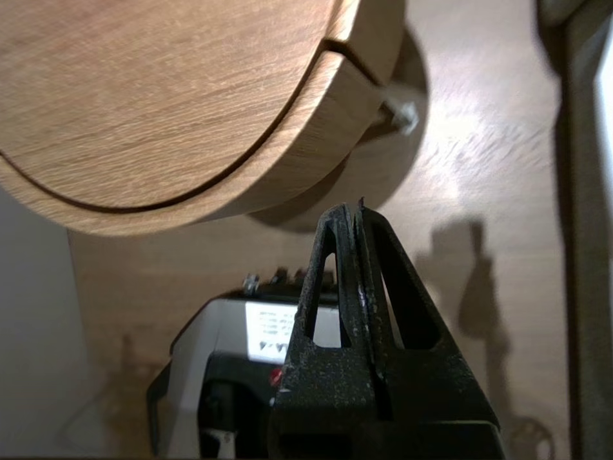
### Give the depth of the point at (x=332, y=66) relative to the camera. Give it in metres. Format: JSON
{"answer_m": 0.241}

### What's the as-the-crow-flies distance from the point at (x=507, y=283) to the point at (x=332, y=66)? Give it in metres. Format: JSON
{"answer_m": 0.644}

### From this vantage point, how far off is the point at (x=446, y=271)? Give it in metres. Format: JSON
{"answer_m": 0.760}

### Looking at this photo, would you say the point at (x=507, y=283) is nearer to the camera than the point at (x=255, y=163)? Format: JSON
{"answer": false}

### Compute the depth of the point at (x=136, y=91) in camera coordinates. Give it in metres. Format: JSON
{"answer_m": 0.294}

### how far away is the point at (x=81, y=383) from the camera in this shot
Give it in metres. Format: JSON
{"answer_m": 1.117}

